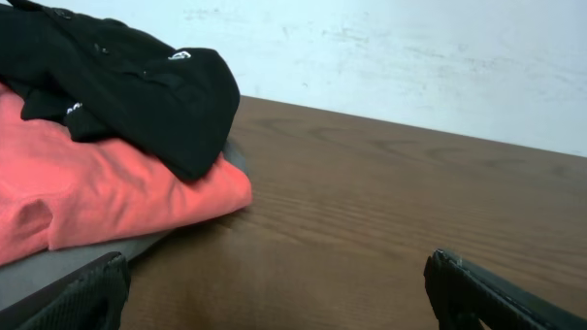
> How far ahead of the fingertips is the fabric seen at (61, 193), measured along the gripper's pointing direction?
0.084 m
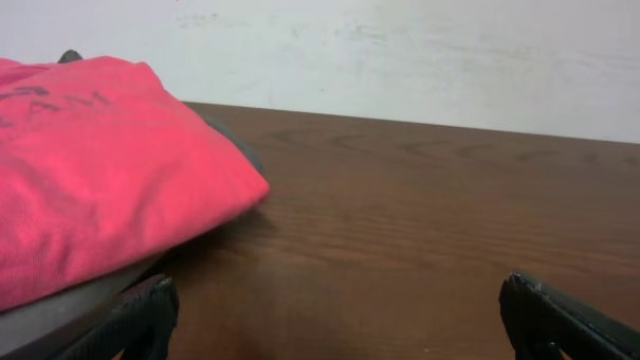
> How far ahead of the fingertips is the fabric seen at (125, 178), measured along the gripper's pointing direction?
0.113 m
